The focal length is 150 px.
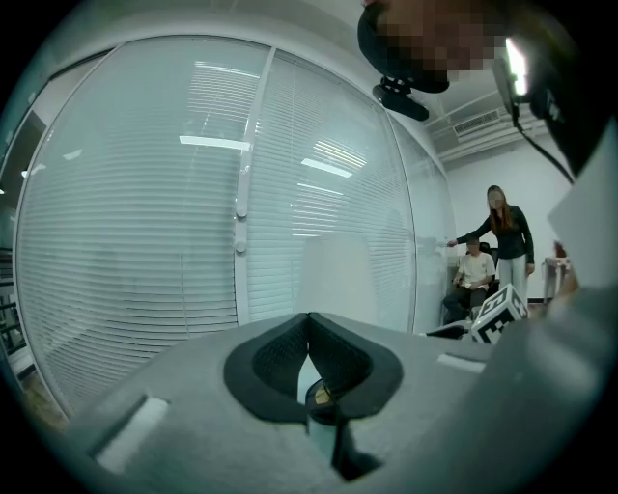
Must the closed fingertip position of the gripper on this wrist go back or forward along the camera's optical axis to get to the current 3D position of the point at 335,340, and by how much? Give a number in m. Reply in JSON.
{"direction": "back", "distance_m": 0.039}

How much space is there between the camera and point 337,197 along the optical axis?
0.57m

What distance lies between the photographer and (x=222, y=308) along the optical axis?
34.9cm

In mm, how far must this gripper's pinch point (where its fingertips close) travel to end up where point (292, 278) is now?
359

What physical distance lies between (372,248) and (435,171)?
6.648 feet

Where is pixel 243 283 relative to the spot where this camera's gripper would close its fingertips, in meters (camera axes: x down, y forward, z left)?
(0.052, 0.263, 0.189)

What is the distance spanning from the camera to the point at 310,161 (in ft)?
1.71

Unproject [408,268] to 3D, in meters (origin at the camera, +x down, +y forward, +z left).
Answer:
(0.159, 0.863, -0.665)

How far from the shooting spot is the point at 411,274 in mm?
884

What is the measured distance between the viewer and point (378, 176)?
2.451 feet

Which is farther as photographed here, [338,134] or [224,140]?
[338,134]

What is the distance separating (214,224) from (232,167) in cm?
18.2

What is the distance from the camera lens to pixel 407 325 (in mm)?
850

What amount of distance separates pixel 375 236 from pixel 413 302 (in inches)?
26.78

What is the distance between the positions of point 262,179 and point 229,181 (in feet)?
0.33

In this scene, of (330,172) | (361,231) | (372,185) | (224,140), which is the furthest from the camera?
(372,185)

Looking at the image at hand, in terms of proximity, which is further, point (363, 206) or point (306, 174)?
point (363, 206)

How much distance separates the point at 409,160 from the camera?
3.479 feet

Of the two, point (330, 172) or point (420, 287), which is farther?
point (420, 287)

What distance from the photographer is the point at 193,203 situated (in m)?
0.33

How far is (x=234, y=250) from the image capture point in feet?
1.21

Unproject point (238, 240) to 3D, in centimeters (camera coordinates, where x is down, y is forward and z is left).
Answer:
(-1.2, 37.2, 19.5)

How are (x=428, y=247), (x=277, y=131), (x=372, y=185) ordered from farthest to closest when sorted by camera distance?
(x=428, y=247) → (x=372, y=185) → (x=277, y=131)

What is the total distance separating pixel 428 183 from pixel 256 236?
1.81 meters

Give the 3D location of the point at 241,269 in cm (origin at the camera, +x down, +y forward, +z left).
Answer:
(6.7, 37.3, 18.5)

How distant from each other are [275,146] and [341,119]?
19.35 inches

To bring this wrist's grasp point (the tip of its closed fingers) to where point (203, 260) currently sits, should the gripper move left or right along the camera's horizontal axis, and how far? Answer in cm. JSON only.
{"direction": "left", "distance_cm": 29.1}
